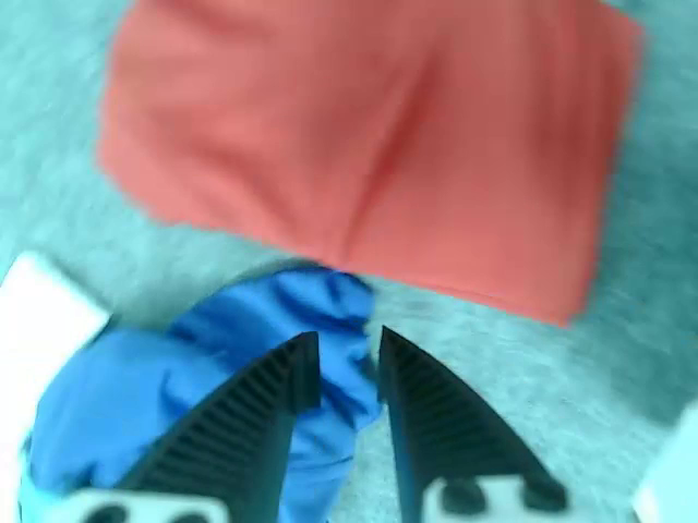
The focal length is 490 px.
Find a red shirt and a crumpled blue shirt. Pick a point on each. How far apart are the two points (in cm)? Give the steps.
Red shirt: at (371, 143), depth ≈ 19.3 cm
Crumpled blue shirt: at (197, 381), depth ≈ 20.1 cm
Gap across the image ≈ 11.9 cm
Depth gap = 20.1 - 19.3 = 0.8 cm
Distance = √(gap across the image² + depth gap²) = √(11.9² + 0.8²) = 11.9 cm
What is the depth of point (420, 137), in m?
0.191
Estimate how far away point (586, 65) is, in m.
0.166
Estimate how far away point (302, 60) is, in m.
0.197
